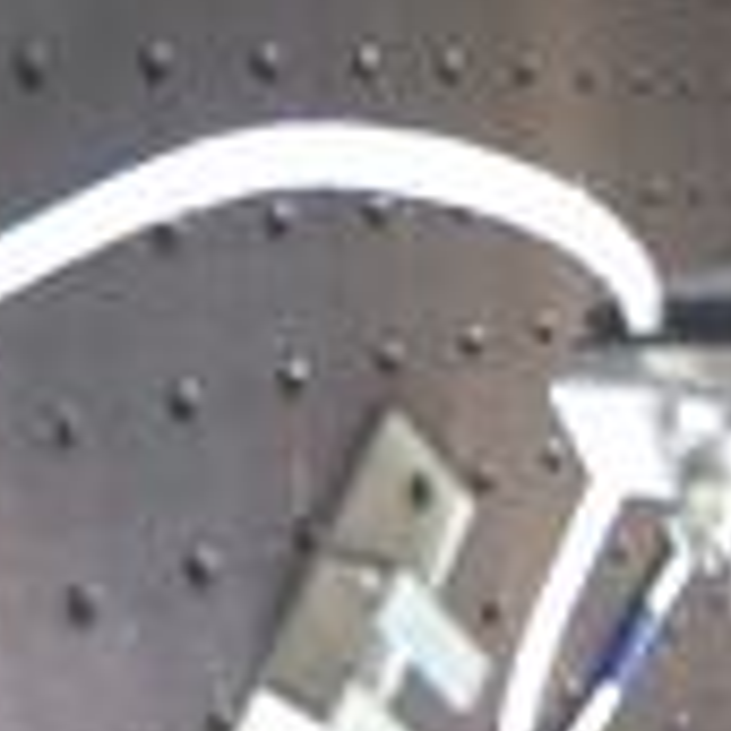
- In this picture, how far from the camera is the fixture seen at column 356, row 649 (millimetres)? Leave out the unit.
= 193
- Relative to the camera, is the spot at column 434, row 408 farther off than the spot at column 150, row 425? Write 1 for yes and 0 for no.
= 1
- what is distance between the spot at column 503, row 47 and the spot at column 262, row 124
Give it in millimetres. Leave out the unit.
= 72
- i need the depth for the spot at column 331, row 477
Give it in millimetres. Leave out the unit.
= 194
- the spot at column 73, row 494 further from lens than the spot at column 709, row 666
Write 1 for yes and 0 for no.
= 0
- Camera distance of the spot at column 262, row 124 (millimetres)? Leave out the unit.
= 185
